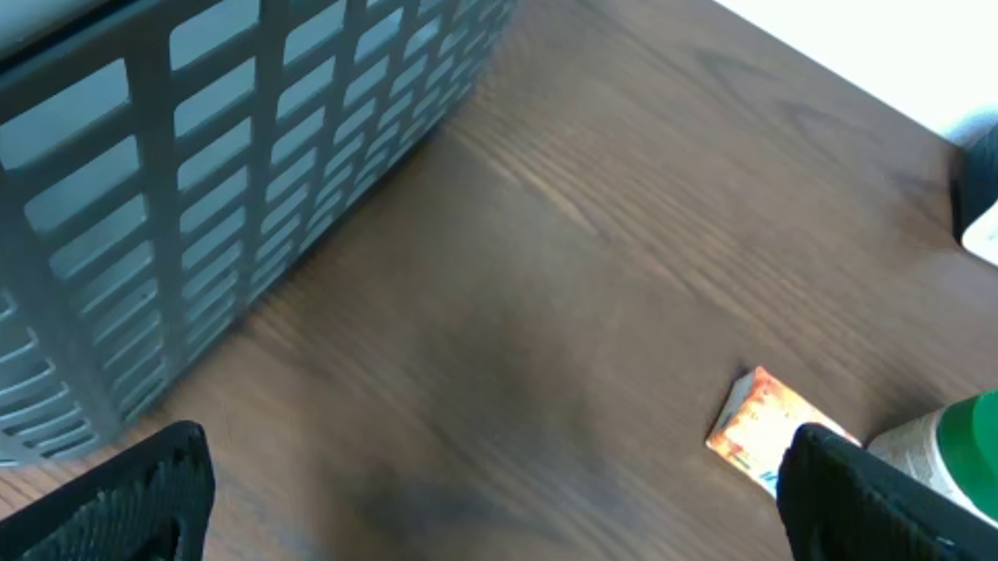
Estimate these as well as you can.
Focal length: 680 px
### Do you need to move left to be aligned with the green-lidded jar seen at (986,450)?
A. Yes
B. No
B

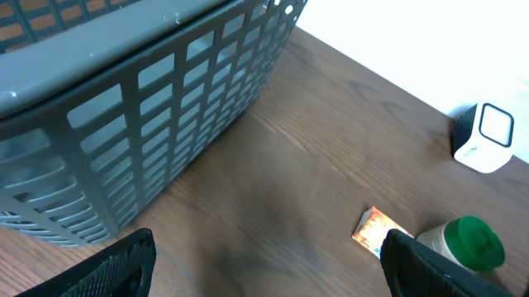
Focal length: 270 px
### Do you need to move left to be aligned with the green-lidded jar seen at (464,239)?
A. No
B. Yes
A

